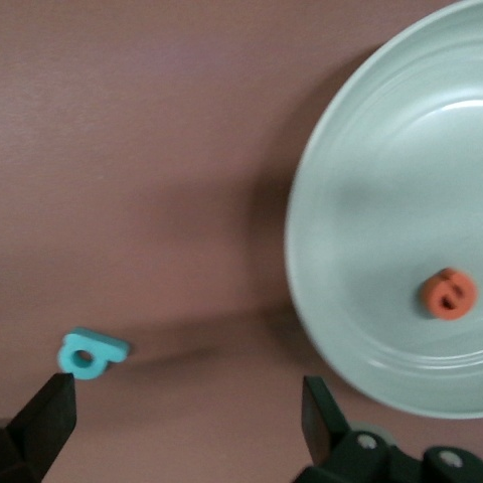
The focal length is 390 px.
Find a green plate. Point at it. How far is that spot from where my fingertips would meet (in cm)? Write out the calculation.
Where the fingertips would meet: pixel (192, 384), depth ≈ 16.4 cm
Green plate: pixel (366, 181), depth ≈ 19.0 cm
Ahead = object depth - fingertip depth = 19.0 - 16.4 = 2.6 cm
Right of the fingertips ≈ 8.4 cm
Down from the fingertips ≈ -9.0 cm
Distance = √(ahead² + right² + down²) = √(2.6² + 8.4² + (-9.0)²) = 12.6 cm
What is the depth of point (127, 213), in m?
0.19
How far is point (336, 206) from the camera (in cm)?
18.9
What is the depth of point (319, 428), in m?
0.12
